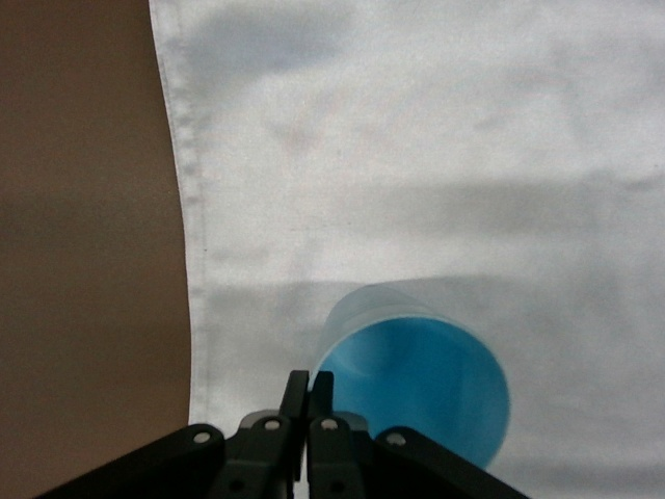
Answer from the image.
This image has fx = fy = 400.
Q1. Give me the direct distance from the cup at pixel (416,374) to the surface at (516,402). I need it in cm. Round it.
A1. 7 cm

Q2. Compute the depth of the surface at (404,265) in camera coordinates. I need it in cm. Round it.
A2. 23 cm

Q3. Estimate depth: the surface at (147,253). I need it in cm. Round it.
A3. 23 cm

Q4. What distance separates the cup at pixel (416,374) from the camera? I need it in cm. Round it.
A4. 22 cm

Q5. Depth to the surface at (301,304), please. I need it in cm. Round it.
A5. 23 cm

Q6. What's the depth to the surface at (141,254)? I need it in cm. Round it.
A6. 23 cm

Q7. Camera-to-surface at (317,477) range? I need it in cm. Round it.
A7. 9 cm

